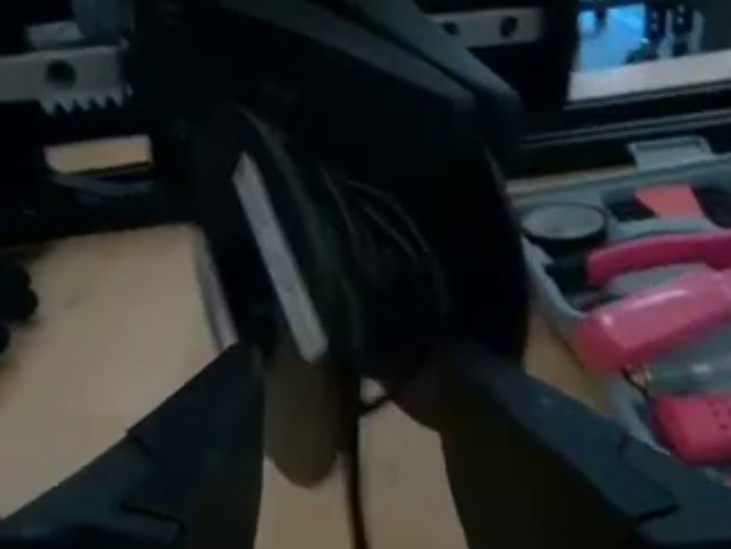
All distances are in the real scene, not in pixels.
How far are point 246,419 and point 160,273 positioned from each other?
36.7 cm

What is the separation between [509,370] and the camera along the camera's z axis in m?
0.10

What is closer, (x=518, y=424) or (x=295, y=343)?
(x=518, y=424)

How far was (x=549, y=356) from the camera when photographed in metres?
0.33

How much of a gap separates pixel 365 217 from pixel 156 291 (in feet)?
1.06

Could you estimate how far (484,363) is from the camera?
98 mm

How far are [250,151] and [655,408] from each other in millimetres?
194

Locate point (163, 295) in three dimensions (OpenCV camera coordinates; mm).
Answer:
(-116, 12, 408)

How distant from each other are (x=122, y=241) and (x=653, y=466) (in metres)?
0.45

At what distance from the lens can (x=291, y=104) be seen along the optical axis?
0.426ft

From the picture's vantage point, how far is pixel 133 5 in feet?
0.48

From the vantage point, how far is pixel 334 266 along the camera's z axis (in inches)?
4.16

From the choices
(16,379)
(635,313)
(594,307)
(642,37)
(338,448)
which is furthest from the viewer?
(642,37)

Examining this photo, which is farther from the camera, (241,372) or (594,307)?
(594,307)

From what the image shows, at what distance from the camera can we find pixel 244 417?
0.08 metres

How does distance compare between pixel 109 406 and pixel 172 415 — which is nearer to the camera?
pixel 172 415

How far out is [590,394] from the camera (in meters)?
0.30

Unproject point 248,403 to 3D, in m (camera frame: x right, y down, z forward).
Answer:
(-0.014, 0.015, 0.084)

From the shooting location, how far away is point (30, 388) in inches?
13.79

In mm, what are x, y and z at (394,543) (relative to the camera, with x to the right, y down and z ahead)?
(9, 92, 255)

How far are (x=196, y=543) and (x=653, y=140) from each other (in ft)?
1.37

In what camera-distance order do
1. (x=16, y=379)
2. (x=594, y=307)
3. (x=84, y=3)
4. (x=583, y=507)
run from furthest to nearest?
(x=16, y=379) > (x=594, y=307) > (x=84, y=3) > (x=583, y=507)

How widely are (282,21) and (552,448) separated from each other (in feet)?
0.30
